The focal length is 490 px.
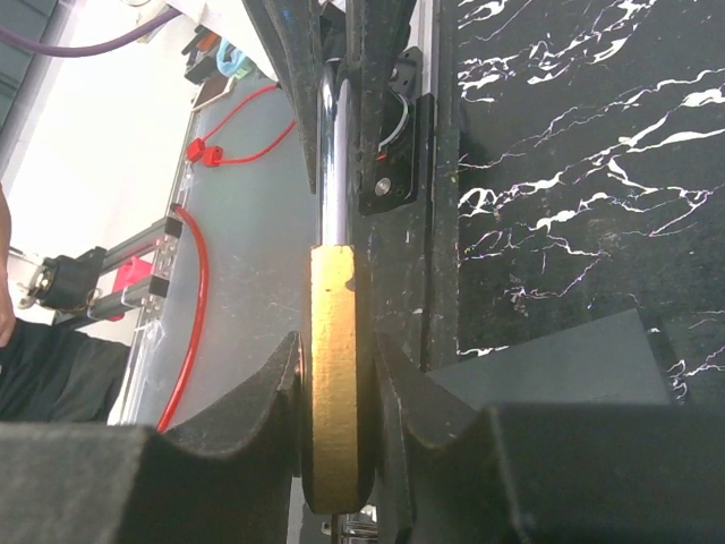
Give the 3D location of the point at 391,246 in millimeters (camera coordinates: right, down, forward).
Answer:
(28, -25, 480)

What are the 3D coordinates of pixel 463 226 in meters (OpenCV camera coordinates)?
(0.087, -0.039, 0.426)

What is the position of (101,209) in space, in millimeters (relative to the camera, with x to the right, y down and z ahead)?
(-1100, -265, 2025)

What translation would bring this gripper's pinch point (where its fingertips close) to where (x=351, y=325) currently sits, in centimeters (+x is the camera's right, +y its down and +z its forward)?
(1.0, -0.8, -4.4)

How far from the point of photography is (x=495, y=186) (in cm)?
41.7

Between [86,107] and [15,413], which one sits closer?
[15,413]

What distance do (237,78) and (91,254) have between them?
0.472 meters

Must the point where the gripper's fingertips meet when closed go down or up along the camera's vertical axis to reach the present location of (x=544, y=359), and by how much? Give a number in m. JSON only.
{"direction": "down", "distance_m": 0.036}

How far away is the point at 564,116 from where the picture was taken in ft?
1.298

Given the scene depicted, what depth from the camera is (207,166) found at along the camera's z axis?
32.25 inches

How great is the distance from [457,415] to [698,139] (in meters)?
0.330

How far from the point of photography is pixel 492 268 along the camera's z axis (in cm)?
39.2

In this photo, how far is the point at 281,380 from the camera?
101 millimetres

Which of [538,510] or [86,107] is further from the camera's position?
[86,107]

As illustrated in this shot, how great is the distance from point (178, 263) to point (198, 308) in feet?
0.486

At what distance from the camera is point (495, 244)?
39.7cm

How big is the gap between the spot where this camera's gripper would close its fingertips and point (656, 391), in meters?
0.212

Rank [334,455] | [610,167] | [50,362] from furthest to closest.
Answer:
[50,362], [610,167], [334,455]

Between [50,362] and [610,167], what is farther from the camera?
[50,362]

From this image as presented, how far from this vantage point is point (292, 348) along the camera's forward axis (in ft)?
0.404

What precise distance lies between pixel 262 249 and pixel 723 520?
0.622 metres

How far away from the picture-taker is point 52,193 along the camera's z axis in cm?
192.0

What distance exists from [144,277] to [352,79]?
77.0cm

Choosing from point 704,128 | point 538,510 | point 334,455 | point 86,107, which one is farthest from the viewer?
point 86,107

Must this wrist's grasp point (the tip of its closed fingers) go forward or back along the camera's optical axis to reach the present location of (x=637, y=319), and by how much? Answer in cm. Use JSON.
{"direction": "forward", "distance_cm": 13.6}

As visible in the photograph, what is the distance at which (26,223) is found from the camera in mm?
1858

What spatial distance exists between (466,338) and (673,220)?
0.526 ft
